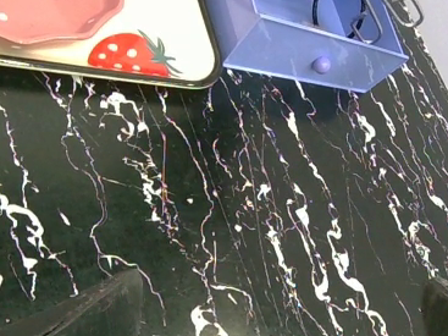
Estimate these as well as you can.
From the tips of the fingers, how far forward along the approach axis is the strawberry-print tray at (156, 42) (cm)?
32.8 cm
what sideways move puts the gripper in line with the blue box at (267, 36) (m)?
0.022 m left
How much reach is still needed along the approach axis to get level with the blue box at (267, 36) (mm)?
352 mm
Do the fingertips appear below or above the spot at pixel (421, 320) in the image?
above
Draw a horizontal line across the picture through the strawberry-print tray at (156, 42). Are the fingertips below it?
yes
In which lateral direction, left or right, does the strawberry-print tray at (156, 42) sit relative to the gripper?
left
